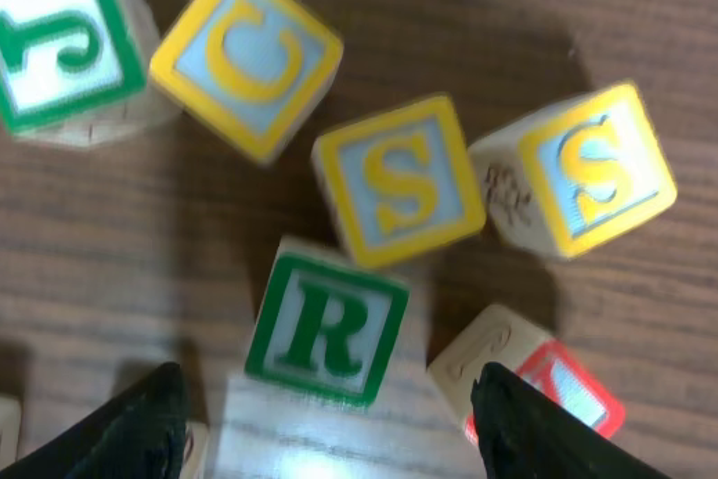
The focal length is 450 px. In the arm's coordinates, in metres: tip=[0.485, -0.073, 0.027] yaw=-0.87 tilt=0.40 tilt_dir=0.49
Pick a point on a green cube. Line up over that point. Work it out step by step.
Green cube: at (334, 306)
Where the gripper would land: (321, 384)
Gap right in the image ~ 0.003 m
Gap up in the image ~ 0.017 m
Image right, in the arm's axes = (cos(yaw), sin(yaw)) = (cos(-0.87), sin(-0.87)) = (0.645, -0.764)
Image up, in the arm's axes = (-sin(yaw), cos(yaw)) = (0.764, 0.645)
Move = gap right * image right + gap up * image up = 0.003 * (0.645, -0.764) + 0.017 * (0.764, 0.645) = (0.015, 0.009) m
Goal = tip + move = (0.485, -0.073) + (0.015, 0.009) = (0.500, -0.064) m
Length of the move = sqrt(0.015**2 + 0.009**2) = 0.017 m
Lined up before the move (within 0.02 m)? 0.017 < 0.02, so yes
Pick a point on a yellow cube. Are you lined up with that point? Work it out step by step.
Yellow cube: at (245, 61)
Where the gripper would land: (321, 384)
Gap right in the image ~ -0.016 m
Gap up in the image ~ 0.067 m
Image right, in the arm's axes = (cos(yaw), sin(yaw)) = (cos(-0.87), sin(-0.87)) = (0.645, -0.764)
Image up, in the arm's axes = (-sin(yaw), cos(yaw)) = (0.764, 0.645)
Move = gap right * image right + gap up * image up = -0.016 * (0.645, -0.764) + 0.067 * (0.764, 0.645) = (0.041, 0.055) m
Goal = tip + move = (0.485, -0.073) + (0.041, 0.055) = (0.526, -0.018) m
Length of the move = sqrt(0.041**2 + 0.055**2) = 0.069 m
Lined up (within 0.02 m)? 0.069 >= 0.02, so no
